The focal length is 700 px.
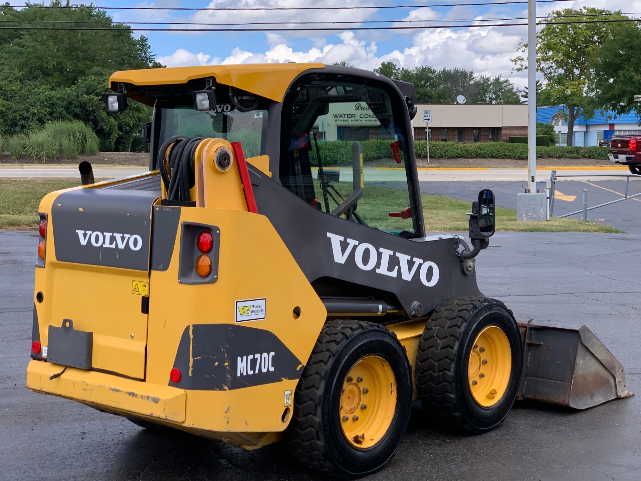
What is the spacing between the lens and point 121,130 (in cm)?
3828

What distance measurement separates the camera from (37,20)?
2244 inches

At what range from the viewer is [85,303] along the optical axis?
3.79 meters

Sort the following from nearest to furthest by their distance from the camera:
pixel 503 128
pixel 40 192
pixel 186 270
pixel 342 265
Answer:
1. pixel 186 270
2. pixel 342 265
3. pixel 40 192
4. pixel 503 128

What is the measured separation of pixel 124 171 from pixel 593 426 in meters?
26.4

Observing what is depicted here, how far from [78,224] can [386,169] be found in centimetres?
201

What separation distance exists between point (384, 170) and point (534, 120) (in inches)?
625

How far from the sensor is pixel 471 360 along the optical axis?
4.84 metres

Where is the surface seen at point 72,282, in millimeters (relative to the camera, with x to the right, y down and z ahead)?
(-1354, 229, 3842)

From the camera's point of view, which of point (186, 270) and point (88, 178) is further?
point (88, 178)

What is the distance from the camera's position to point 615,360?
5.55m

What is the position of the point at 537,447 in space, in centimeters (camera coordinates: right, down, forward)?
(142, 135, 458)

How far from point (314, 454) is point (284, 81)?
205 cm

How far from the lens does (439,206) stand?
2153 cm

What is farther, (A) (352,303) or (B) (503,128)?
(B) (503,128)

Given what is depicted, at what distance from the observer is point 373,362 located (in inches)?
164

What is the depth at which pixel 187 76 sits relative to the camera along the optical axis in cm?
387

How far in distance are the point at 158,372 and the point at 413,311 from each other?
181 cm

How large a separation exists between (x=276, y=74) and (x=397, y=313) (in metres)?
1.79

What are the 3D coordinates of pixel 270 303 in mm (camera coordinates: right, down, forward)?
(-254, 322, 3574)

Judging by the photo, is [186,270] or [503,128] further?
[503,128]

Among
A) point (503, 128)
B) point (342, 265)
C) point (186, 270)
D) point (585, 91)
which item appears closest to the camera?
point (186, 270)

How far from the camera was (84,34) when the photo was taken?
163ft
